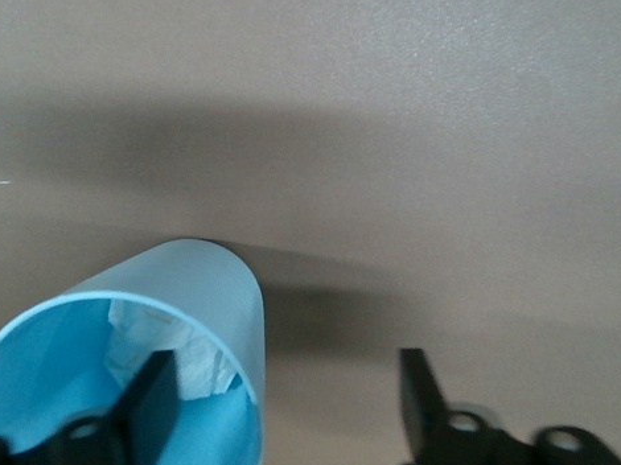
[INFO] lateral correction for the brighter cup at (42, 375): 7.6 cm to the left
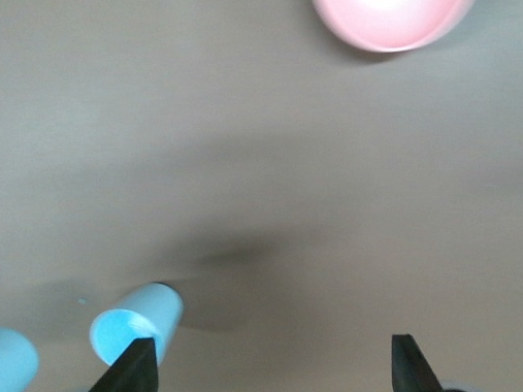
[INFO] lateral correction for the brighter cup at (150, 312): 14.9 cm to the left
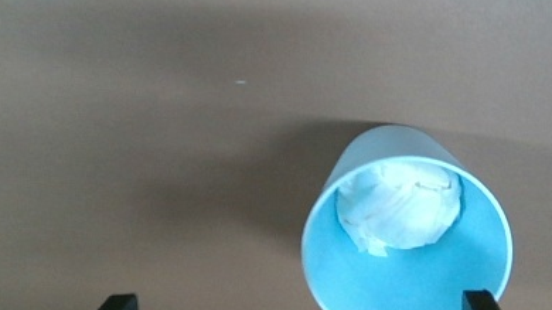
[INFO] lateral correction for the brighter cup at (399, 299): 3.7 cm to the right
